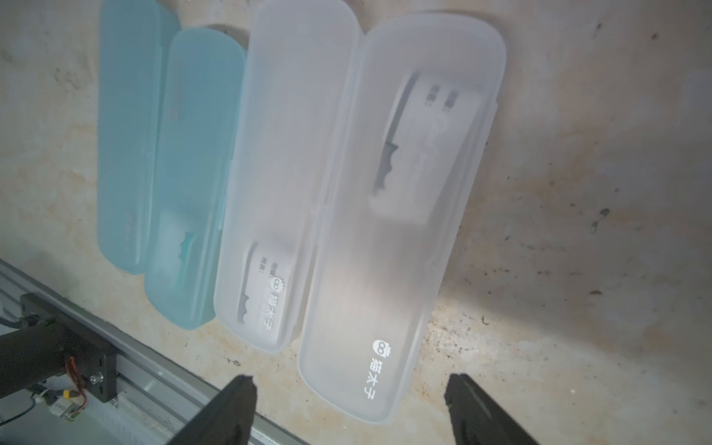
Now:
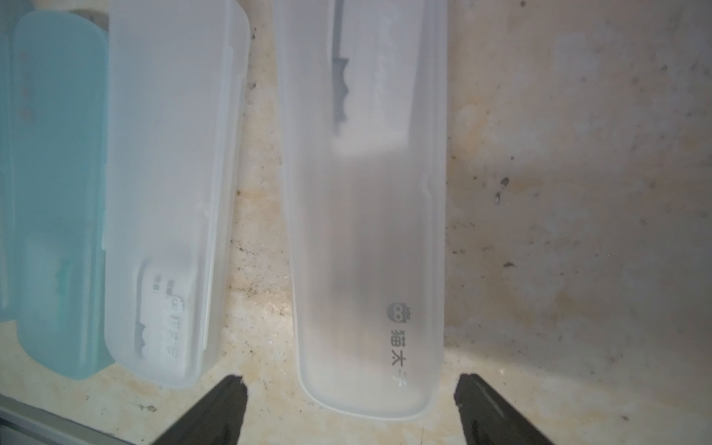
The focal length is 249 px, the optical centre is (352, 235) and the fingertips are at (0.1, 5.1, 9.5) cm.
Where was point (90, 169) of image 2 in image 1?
[219, 163]
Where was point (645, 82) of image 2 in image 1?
out of view
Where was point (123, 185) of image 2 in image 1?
[244, 179]
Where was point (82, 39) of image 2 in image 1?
[225, 54]
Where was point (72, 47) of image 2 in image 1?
[217, 60]
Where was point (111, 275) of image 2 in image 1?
[225, 251]
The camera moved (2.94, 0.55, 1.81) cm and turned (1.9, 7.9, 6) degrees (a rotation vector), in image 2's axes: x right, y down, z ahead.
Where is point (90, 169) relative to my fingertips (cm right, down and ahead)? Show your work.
Same point in image 1: (219, 163)
Lens distortion: small
Corrected for the turn = (219, 163) rotated by (-1.9, -7.9, -6) degrees = (165, 183)
Shift in x = 165 - 90 = 75 px
Pixels from centre = 165 - 352 = -187 px
Depth = (focal length * move right - pixels from centre * move ahead) / shift = (249 * 2.94 - (-187) * 1.81) / 75 = (732.06 - (-338.47)) / 75 = 1070.53 / 75 = 14.3 cm
Right of the camera: about -15.0 cm
Down from the camera: about -3.6 cm
From the fingertips = (right, down, depth) - fingertips = (-15.0, -3.6, 14.3) - (0.1, 5.1, 9.5) = (-15.1, -8.7, 4.8) cm
Would closing now pinch that exact spot? no
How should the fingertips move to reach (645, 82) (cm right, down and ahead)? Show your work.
Same point in image 1: out of view, so can't triangulate
Depth by eye: about 9.8 cm
Right of the camera: about 11.5 cm
Down from the camera: about -5.6 cm
From the fingertips = (right, down, depth) - fingertips = (11.5, -5.6, 9.8) - (0.1, 5.1, 9.5) = (11.4, -10.7, 0.3) cm
Would closing now pinch that exact spot? no
